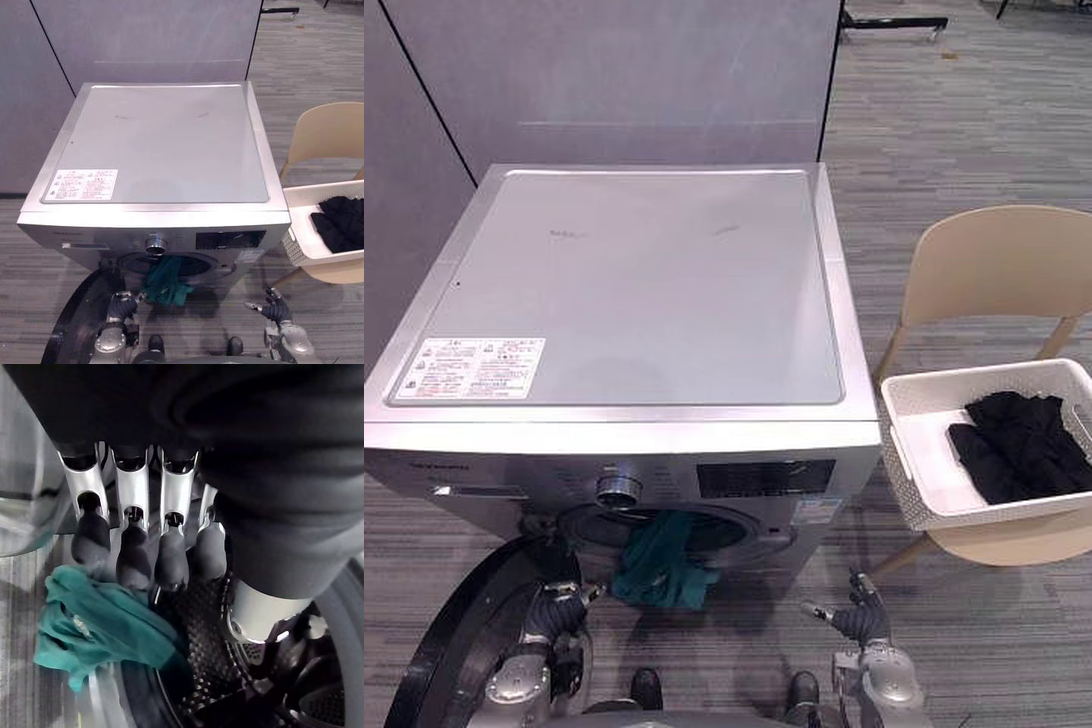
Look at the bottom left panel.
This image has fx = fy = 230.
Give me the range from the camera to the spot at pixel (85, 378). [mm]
65
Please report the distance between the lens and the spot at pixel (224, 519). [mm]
79
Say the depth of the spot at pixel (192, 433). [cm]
6.9
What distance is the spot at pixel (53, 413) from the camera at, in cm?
7.5
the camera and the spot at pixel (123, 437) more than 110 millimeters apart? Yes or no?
No
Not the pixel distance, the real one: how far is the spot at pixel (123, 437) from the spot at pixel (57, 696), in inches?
25.7
